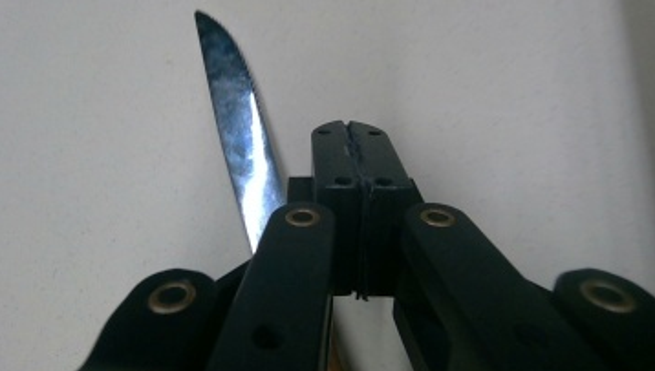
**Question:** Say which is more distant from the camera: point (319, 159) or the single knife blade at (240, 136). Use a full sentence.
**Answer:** Of point (319, 159) and the single knife blade at (240, 136), the more remote from the camera is the single knife blade at (240, 136).

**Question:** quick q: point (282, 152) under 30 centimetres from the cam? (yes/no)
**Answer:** Yes.

